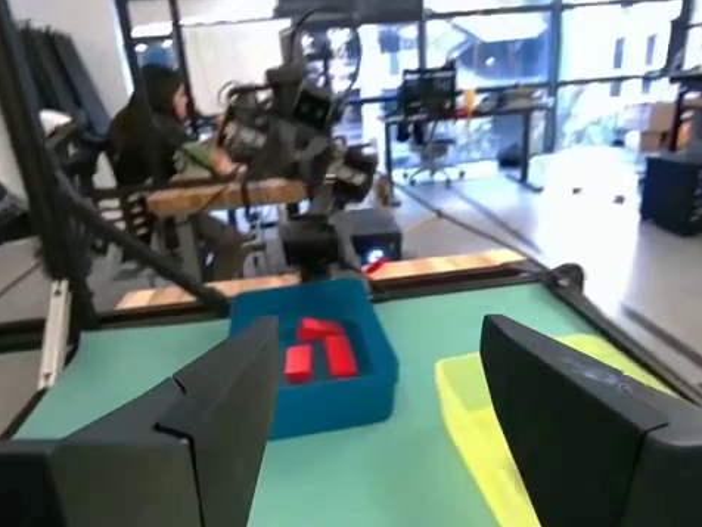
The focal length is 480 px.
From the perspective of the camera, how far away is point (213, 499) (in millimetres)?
67

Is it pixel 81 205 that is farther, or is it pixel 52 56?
pixel 52 56

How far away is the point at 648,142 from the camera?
15.423ft

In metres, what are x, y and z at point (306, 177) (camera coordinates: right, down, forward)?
(-0.048, -0.092, 0.514)

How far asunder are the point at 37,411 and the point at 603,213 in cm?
417.0

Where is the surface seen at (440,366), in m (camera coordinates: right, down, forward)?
(0.091, 0.106, 0.495)

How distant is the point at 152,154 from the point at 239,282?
4.007 ft

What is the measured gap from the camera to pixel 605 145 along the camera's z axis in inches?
194.22

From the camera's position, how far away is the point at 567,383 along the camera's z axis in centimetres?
7.4

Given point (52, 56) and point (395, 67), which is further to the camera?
point (395, 67)

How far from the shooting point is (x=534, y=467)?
0.09 m

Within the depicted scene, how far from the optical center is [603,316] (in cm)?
65.8

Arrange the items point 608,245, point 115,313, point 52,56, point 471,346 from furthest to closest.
point 52,56 > point 608,245 > point 115,313 > point 471,346

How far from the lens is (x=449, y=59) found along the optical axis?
183.89 inches

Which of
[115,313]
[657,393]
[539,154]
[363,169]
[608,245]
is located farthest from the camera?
[539,154]

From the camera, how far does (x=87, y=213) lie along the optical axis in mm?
672

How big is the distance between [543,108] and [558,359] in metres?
5.20

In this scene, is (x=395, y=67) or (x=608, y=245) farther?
(x=395, y=67)

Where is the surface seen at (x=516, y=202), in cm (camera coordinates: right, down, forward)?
(152.5, -55.8, 443.3)

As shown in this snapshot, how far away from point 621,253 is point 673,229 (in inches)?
24.23

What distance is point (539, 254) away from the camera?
126.97 inches

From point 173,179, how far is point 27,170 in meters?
1.35

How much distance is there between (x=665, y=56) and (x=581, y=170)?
118.0 cm
